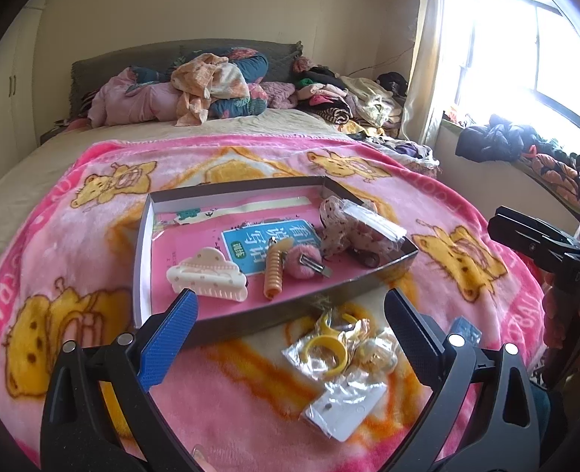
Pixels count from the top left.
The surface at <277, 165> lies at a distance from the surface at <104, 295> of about 17.5 inches.
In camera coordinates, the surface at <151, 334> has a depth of 2.7 inches.
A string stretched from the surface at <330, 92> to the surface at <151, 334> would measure 69.8 inches.
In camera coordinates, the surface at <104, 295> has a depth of 7.0 inches.
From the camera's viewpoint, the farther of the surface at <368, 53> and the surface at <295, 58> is the surface at <368, 53>.
